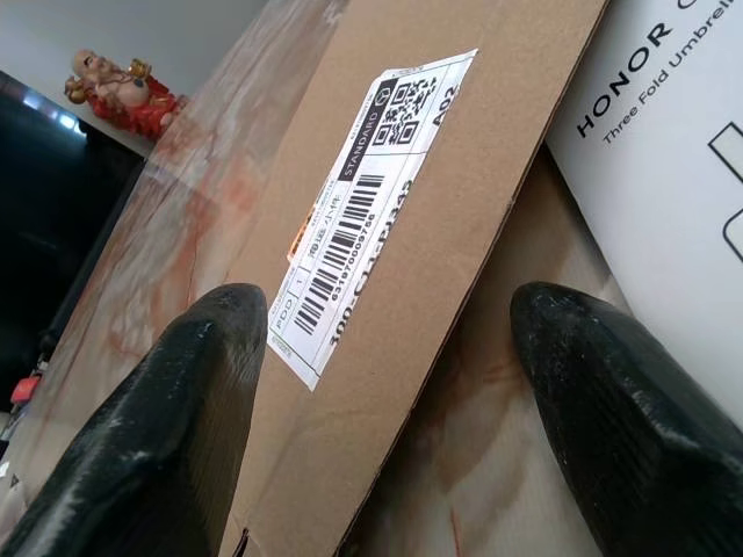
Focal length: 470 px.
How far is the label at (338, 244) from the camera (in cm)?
15.2
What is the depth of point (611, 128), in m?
0.099
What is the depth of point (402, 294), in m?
0.114
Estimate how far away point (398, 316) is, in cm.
11.2
